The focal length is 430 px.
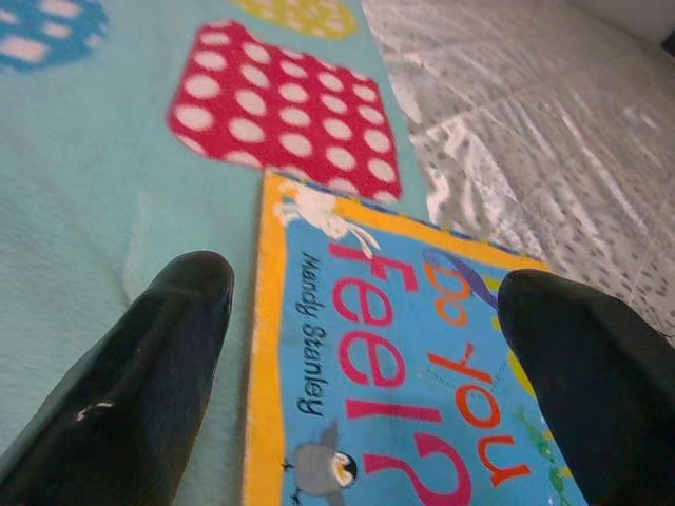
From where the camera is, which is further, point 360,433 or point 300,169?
point 300,169

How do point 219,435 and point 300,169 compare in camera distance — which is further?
point 300,169

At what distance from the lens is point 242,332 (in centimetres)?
13.7

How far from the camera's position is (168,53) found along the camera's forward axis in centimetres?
24.2

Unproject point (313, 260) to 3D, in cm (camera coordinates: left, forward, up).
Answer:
(1.2, 17.1, -0.3)

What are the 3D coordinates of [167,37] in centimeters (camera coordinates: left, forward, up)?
(10.4, 25.2, 12.7)

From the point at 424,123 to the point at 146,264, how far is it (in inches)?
9.61

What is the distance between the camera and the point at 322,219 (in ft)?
0.632

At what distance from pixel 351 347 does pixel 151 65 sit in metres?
0.186

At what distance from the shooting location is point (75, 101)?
0.615 feet

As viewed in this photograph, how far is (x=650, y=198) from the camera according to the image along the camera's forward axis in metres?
0.410

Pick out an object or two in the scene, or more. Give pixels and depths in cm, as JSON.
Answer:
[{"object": "book", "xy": [390, 357], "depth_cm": 15.5}]

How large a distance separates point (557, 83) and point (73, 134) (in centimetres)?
57.6

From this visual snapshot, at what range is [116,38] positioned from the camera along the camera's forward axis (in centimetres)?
23.1

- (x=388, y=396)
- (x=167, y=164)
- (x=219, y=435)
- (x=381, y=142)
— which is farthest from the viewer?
(x=381, y=142)

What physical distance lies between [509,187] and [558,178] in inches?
2.81

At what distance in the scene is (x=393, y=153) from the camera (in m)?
0.275

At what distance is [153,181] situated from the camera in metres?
0.174
